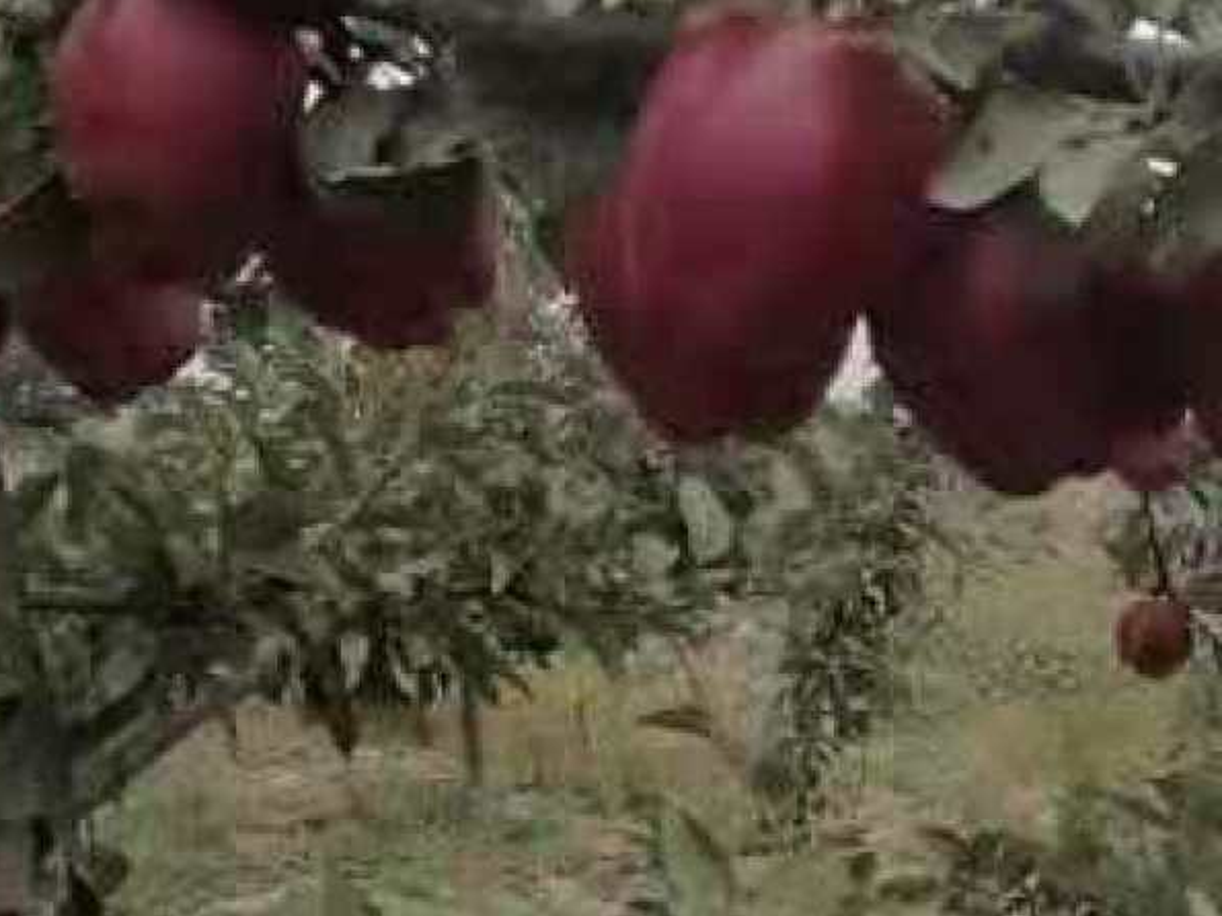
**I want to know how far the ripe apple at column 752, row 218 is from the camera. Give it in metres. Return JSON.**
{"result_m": 1.014}

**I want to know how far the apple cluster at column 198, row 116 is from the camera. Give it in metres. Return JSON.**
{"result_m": 1.133}

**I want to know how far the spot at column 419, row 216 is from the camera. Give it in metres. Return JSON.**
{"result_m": 1.170}

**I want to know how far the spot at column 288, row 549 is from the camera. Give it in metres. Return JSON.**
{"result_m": 1.799}

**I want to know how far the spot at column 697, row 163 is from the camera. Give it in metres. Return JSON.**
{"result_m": 1.019}

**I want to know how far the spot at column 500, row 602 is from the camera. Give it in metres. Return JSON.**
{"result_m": 1.958}

